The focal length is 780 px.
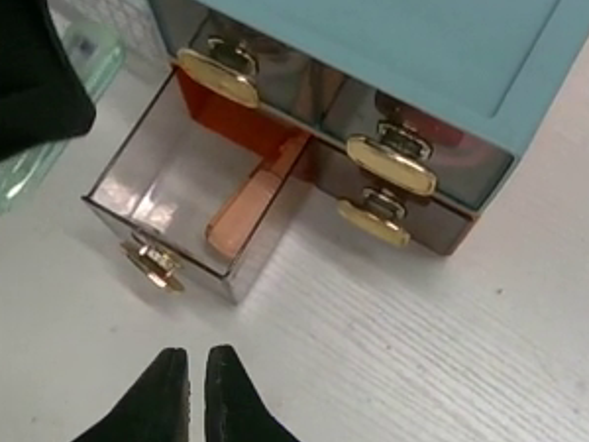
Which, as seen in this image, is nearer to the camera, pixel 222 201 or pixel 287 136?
pixel 287 136

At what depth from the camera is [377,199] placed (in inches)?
14.68

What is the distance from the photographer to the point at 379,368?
15.74 inches

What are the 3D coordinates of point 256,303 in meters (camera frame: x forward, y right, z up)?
(0.411, -0.021, -0.044)

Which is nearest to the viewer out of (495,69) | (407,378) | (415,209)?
(495,69)

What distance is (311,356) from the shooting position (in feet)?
1.320

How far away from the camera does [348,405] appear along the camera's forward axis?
394mm

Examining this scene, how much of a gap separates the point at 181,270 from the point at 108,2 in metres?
0.174

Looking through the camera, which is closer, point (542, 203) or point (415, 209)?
point (415, 209)

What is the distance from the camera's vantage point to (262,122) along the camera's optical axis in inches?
15.28

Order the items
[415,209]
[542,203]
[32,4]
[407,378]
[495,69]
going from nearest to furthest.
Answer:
[32,4]
[495,69]
[415,209]
[407,378]
[542,203]

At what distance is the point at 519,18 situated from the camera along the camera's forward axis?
292 mm

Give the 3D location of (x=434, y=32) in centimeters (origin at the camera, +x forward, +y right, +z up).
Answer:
(29.2, 5.0, 6.8)

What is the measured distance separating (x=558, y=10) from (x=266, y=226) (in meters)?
0.181

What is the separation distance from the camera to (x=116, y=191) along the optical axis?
432 millimetres

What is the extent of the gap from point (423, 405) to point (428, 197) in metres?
0.112

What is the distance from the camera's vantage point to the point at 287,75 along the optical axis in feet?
1.034

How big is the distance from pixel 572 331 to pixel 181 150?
228mm

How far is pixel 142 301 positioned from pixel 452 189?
0.177 meters

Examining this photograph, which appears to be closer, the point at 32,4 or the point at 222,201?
the point at 32,4

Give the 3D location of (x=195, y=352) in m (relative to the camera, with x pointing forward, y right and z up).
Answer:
(0.404, -0.052, -0.069)

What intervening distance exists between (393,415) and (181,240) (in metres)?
0.145

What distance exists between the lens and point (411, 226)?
39.6cm
